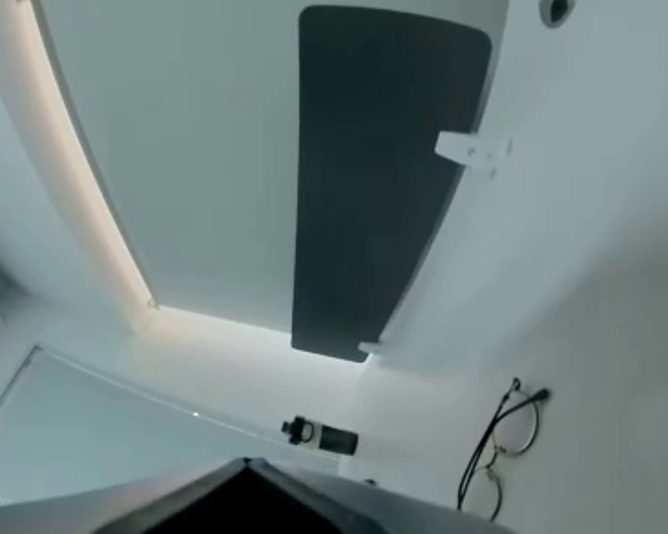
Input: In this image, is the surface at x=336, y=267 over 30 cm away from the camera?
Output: Yes
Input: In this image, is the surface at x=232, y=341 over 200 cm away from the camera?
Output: No
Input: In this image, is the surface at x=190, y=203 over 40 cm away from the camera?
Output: Yes
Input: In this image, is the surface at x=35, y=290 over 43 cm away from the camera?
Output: Yes
